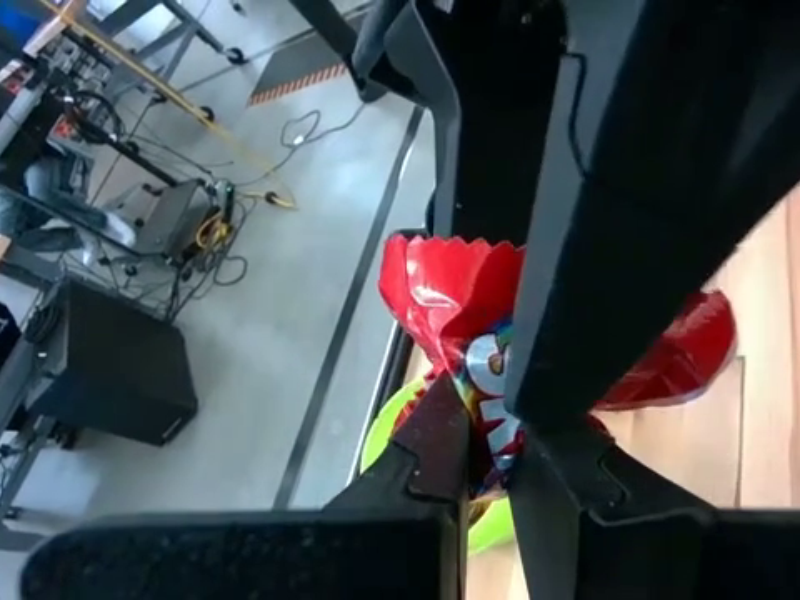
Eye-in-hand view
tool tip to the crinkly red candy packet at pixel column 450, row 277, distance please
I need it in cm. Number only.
2.7
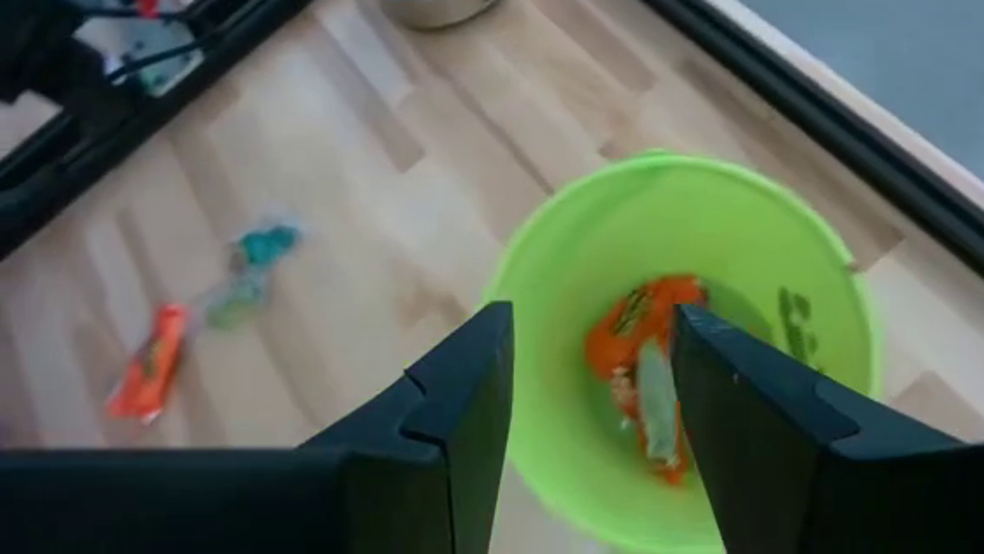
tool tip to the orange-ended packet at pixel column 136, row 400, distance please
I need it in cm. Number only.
41.4
